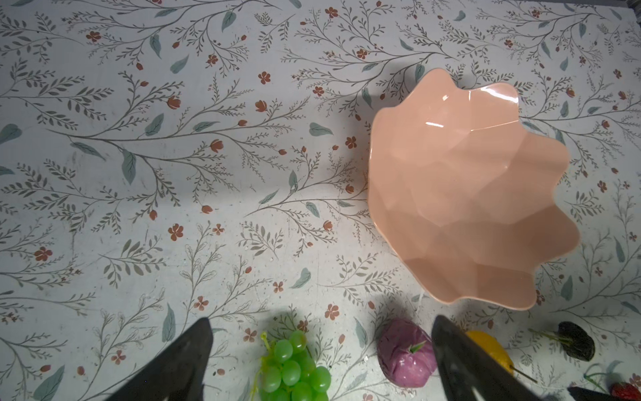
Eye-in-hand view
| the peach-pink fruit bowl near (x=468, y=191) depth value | 30.6 centimeters. |
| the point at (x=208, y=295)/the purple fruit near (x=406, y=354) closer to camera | The purple fruit near (x=406, y=354). |
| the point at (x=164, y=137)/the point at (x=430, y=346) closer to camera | The point at (x=430, y=346). |
